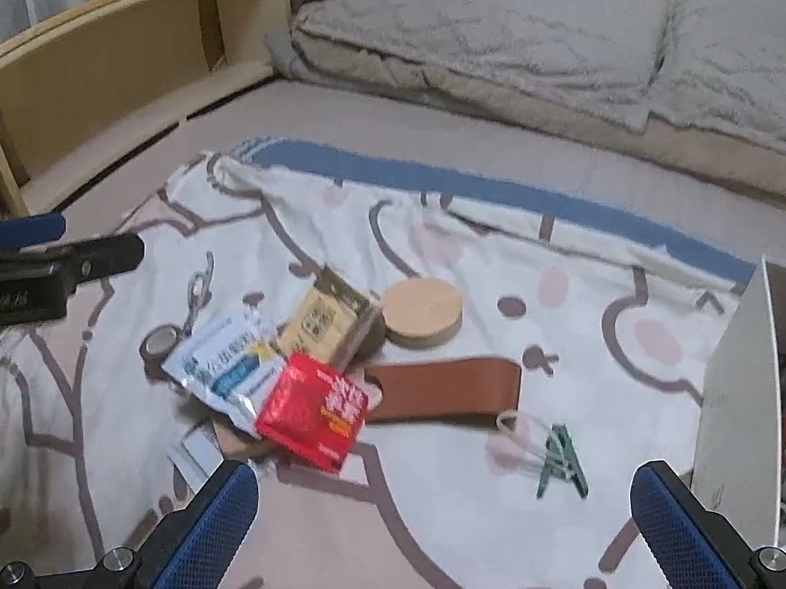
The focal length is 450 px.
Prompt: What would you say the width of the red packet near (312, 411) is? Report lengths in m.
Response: roughly 0.060 metres

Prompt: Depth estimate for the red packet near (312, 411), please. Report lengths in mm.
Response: 266 millimetres or so.

